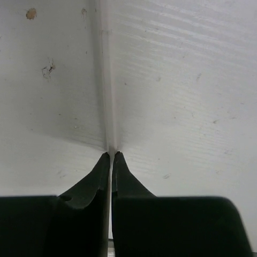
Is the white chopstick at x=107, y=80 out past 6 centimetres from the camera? Yes.
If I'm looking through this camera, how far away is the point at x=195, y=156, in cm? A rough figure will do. 17 centimetres.
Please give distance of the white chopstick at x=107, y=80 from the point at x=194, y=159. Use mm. 98 millimetres.
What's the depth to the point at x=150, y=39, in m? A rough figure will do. 0.11 metres.
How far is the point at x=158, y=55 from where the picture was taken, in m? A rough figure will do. 0.12 metres.
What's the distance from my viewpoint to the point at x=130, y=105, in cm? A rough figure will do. 14 centimetres.
